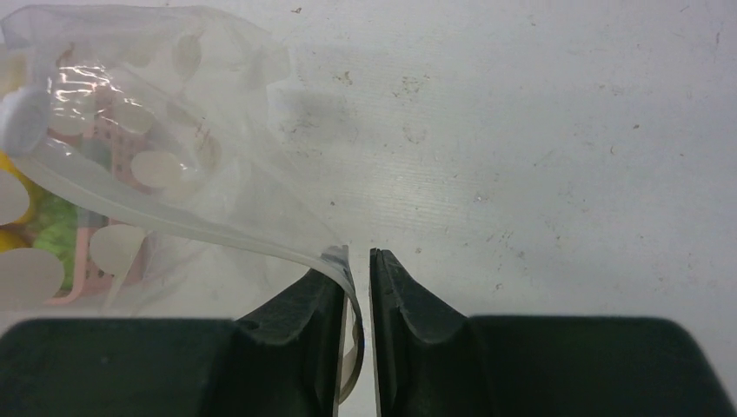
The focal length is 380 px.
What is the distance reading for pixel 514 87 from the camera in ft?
1.151

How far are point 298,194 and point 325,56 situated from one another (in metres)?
0.146

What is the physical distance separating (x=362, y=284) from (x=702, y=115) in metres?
0.331

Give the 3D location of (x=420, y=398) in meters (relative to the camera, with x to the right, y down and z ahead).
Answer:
(0.008, 0.028, 0.056)

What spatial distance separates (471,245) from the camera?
344 mm

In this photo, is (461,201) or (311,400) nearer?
(311,400)

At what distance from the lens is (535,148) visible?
34.2cm

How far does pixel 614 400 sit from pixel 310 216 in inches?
13.95

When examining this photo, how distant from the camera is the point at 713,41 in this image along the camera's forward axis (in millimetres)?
323

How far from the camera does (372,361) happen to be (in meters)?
0.352

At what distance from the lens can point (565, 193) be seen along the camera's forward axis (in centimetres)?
33.3

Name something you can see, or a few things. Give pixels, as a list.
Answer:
- bag (148, 130)
- zipper (217, 233)

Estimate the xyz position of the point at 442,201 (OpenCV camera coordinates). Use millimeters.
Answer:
(72, -6, 352)

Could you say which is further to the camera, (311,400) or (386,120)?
(386,120)

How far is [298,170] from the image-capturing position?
0.381 m

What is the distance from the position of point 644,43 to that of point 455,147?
0.189 metres

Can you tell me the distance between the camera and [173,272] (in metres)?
0.398

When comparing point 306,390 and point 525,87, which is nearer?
point 306,390
